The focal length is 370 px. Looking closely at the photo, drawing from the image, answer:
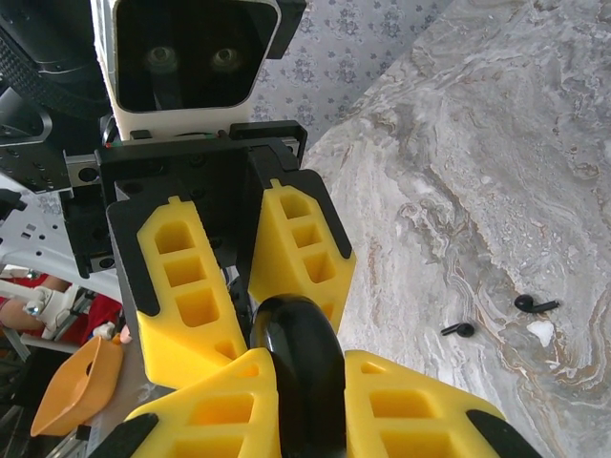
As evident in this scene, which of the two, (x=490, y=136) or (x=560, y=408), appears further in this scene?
(x=490, y=136)

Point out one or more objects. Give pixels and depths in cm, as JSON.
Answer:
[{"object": "small white fleck", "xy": [539, 330], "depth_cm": 30.8}]

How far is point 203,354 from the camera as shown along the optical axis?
92mm

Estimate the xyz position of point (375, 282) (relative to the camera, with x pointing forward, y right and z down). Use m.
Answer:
(0.455, 0.083, 0.066)

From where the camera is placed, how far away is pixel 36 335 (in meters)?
1.416

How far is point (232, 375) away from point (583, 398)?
0.993ft

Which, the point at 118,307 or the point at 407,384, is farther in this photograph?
the point at 118,307

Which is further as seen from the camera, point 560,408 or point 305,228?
point 560,408

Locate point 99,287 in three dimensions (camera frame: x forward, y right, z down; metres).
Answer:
(0.482, -0.270, 0.077)

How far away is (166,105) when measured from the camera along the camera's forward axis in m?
0.117

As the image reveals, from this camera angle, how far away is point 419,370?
36.3 cm

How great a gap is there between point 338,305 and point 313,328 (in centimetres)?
3.1

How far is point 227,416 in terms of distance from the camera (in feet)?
0.239

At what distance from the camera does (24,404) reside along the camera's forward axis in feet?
9.262

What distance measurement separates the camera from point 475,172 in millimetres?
435

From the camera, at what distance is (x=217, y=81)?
11.7 cm

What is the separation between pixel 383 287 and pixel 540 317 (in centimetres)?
16.9

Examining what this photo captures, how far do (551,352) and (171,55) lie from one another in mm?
336
